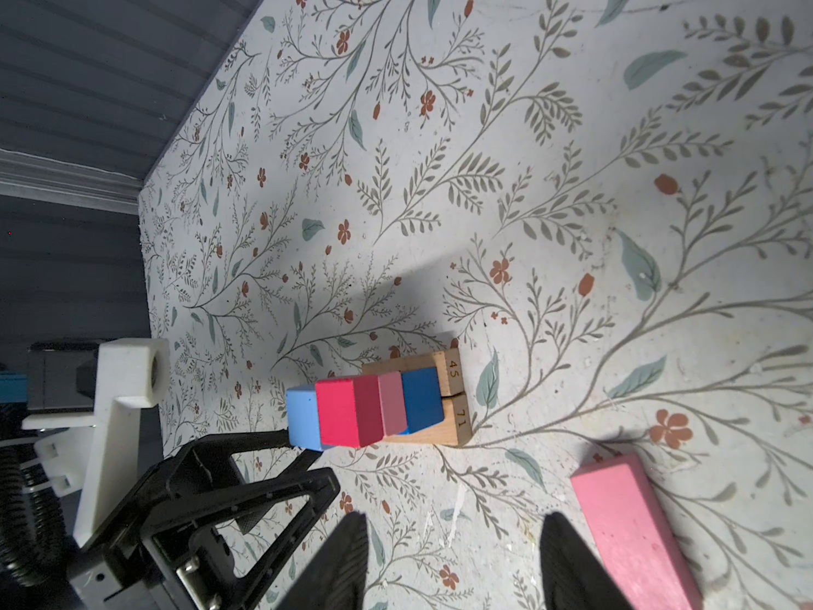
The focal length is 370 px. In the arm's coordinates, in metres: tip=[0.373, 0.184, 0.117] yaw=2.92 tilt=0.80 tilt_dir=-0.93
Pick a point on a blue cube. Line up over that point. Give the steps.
Blue cube: pixel (303, 417)
Spot straight below the gripper: (587, 434)
Gap right in the image ≈ -0.121 m
Gap up in the image ≈ 0.006 m
Image right, in the arm's axes = (cos(yaw), sin(yaw)) = (cos(2.92), sin(2.92)) = (-0.976, 0.220)
Image up, in the arm's axes = (-sin(yaw), cos(yaw)) = (-0.220, -0.976)
Move = gap right · image right + gap up · image up = -0.121 · (-0.976, 0.220) + 0.006 · (-0.220, -0.976) = (0.117, -0.032) m
New position = tip + move = (0.373, 0.184) + (0.117, -0.032) = (0.490, 0.152) m
Distance to move = √(0.117² + (-0.032)²) = 0.121 m
Lined up already (within 0.02 m)? 0.121 ≥ 0.02, so no
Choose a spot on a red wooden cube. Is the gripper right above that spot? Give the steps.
Red wooden cube: pixel (347, 396)
Spot straight below the gripper: (587, 434)
Gap right in the image ≈ -0.084 m
Gap up in the image ≈ 0.020 m
Image right, in the arm's axes = (cos(yaw), sin(yaw)) = (cos(2.92), sin(2.92)) = (-0.976, 0.220)
Image up, in the arm's axes = (-sin(yaw), cos(yaw)) = (-0.220, -0.976)
Move = gap right · image right + gap up · image up = -0.084 · (-0.976, 0.220) + 0.020 · (-0.220, -0.976) = (0.078, -0.038) m
New position = tip + move = (0.373, 0.184) + (0.078, -0.038) = (0.451, 0.146) m
Distance to move = √(0.078² + (-0.038)²) = 0.087 m
Lined up (within 0.02 m)? 0.087 ≥ 0.02, so no
